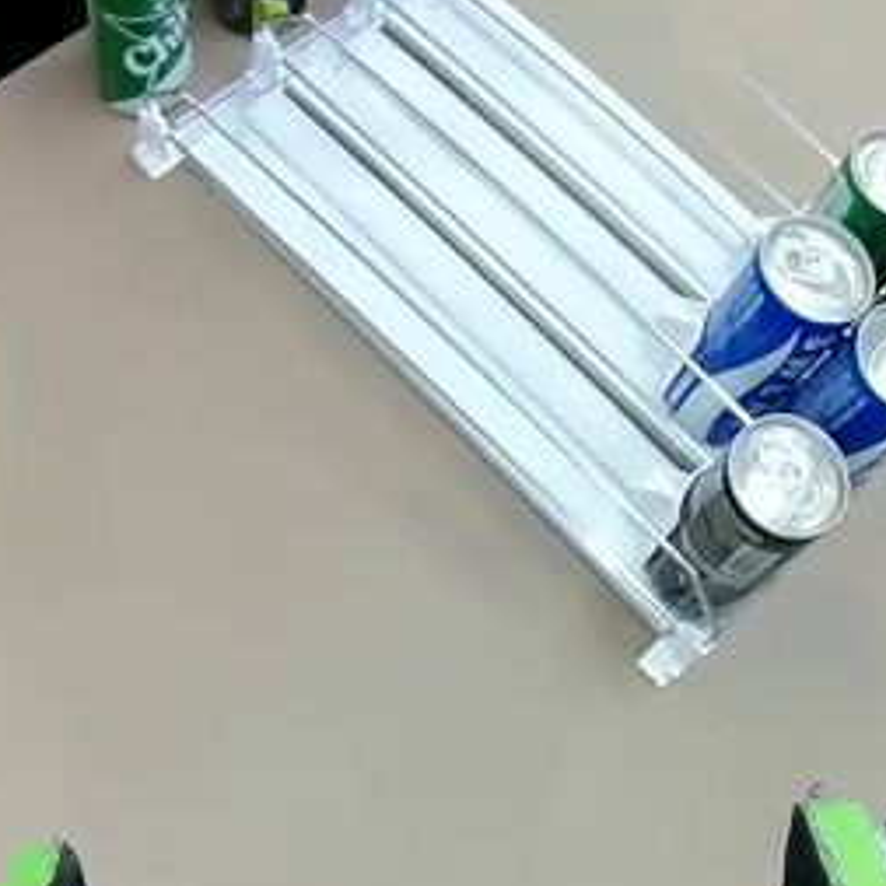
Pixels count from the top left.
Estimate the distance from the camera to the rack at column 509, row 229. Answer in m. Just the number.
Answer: 0.647
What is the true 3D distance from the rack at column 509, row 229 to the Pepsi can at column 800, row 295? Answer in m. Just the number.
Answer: 0.194
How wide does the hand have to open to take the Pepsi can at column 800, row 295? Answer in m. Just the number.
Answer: 0.052
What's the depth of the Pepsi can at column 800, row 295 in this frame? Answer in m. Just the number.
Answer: 0.491
